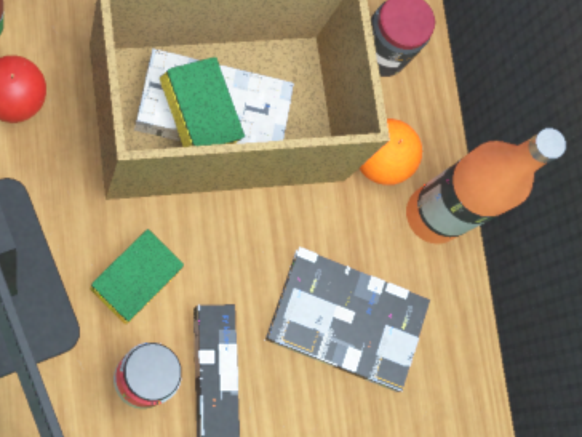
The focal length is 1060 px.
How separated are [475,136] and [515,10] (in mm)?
218

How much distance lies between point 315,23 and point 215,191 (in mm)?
243

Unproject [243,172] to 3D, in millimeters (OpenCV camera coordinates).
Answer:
(-55, -53, 1223)

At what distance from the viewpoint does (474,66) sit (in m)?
1.630

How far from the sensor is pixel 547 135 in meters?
1.077

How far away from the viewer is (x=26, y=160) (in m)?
1.247

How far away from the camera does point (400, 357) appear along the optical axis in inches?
50.61

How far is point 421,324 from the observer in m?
1.302

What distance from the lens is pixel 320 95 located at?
1.356 m

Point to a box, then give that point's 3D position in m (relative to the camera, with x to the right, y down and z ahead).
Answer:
[216,394], at (-0.085, 0.200, 1.204)

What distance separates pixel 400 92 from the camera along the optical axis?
1388mm

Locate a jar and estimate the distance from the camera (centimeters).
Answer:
(400, 31), 128.9 centimeters

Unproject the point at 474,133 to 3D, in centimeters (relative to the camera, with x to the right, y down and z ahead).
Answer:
(27.4, -12.8, 164.5)

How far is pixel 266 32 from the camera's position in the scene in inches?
52.35

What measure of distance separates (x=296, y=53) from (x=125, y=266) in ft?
1.188
